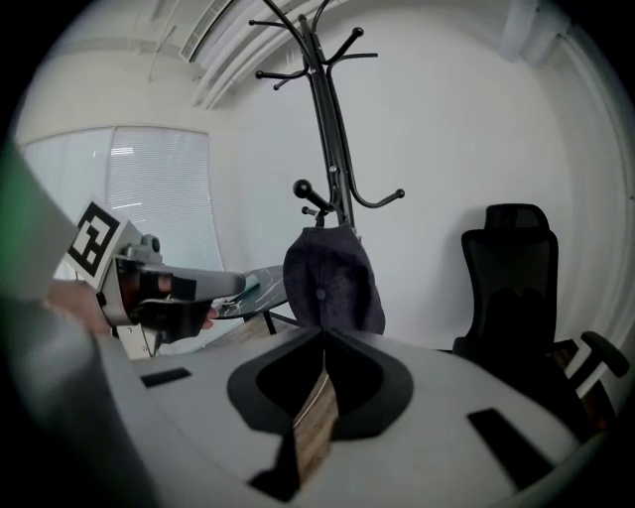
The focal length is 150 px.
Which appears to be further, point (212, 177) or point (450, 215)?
point (212, 177)

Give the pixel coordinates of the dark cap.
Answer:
(332,278)

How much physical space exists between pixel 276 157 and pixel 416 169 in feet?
3.44

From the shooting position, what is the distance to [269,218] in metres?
1.27

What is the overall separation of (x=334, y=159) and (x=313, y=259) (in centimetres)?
18.6

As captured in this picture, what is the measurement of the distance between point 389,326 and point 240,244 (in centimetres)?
161.3

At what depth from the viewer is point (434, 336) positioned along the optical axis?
2.541 ft

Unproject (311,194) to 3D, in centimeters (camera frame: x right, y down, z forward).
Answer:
(-1.0, -6.5, 16.4)

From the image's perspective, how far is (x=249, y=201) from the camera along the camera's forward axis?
4.407 feet

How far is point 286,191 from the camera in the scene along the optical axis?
1129 mm

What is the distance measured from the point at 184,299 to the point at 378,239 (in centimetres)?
89.8

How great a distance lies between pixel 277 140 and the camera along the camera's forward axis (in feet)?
3.51

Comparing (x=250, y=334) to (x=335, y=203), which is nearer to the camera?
(x=335, y=203)

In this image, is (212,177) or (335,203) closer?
(335,203)

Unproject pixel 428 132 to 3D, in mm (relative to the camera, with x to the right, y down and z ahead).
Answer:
(571, -632, 561)

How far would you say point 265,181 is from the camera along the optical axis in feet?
3.97

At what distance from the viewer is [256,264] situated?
1474 millimetres

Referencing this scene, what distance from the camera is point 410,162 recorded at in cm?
66.1
